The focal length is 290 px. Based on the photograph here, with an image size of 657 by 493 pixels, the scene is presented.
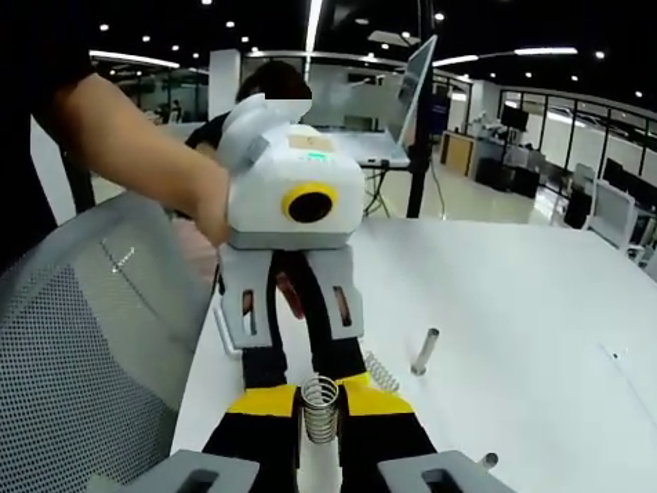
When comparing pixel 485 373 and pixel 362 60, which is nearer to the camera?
pixel 485 373

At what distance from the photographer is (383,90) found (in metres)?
5.18

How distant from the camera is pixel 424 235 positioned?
0.60 metres

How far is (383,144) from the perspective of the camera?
0.61 metres

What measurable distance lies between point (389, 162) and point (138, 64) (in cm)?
636.8

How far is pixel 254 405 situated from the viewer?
3.43 inches

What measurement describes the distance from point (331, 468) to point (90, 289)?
25.1 centimetres

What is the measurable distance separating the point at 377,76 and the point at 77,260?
20.037 ft

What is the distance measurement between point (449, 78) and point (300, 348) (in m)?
6.63

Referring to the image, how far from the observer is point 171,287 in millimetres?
303

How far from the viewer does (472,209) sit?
3216 mm

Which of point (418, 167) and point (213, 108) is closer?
point (418, 167)

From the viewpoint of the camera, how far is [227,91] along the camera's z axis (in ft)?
16.30

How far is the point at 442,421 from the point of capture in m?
0.22

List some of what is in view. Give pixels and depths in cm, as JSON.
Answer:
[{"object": "loose spring", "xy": [381, 372], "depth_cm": 27.0}]

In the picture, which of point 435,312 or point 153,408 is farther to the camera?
point 435,312

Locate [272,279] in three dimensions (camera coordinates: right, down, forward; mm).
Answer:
(-33, 19, 168)

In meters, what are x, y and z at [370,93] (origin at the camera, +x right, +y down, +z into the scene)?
(0.869, -3.039, 5.208)
